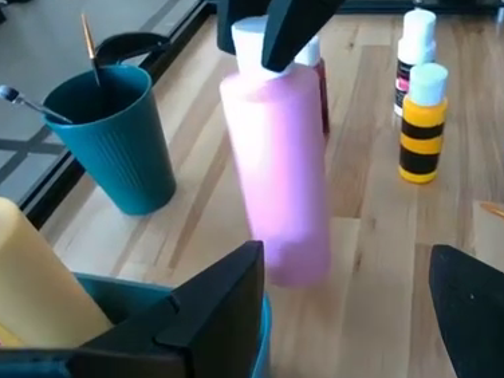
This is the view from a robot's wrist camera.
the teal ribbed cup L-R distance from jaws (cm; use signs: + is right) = -14.8
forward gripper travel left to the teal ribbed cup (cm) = 21.1
